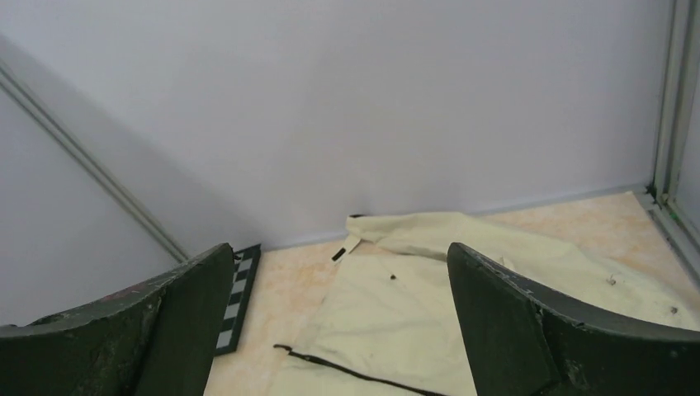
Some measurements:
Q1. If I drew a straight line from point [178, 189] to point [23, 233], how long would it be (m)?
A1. 0.322

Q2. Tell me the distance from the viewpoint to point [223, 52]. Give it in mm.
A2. 666

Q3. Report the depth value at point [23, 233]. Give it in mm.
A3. 758

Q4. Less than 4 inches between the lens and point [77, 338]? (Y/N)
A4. Y.

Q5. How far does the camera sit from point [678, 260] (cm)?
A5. 54.8

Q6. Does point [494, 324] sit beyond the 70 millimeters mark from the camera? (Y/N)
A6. Y.

